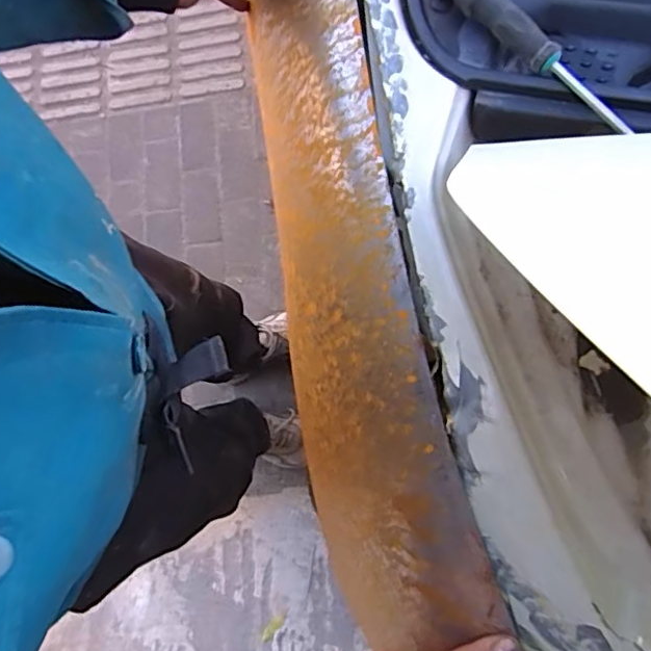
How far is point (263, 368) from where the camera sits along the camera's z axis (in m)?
1.434

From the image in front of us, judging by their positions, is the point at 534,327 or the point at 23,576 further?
the point at 534,327

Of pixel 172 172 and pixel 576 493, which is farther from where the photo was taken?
pixel 172 172

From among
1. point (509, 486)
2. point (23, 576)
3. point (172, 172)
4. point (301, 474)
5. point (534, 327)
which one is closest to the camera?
point (23, 576)

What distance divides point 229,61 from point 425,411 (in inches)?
55.91

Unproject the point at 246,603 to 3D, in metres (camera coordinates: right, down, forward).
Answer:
(-0.158, 0.563, 1.288)

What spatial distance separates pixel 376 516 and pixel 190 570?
979mm

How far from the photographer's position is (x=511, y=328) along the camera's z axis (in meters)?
0.471

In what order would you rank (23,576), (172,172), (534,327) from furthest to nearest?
(172,172) > (534,327) > (23,576)

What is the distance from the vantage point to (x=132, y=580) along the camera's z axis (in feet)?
4.392

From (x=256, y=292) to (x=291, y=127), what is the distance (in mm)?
945

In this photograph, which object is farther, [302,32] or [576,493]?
[302,32]

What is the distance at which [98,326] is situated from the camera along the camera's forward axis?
0.799 feet

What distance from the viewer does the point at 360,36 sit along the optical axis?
472 millimetres

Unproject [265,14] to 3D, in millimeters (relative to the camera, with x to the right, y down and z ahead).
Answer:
(-58, -302, 569)

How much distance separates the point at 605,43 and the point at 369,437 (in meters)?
0.350

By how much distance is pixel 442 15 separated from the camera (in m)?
0.455

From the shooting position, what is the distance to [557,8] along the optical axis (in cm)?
44.1

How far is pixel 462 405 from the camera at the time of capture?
0.418 m

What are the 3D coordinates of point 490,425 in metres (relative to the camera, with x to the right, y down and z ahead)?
(0.111, 0.067, 0.411)

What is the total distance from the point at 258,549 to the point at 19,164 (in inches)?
47.15

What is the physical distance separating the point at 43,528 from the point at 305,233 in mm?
343

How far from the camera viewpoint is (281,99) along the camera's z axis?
1.775ft
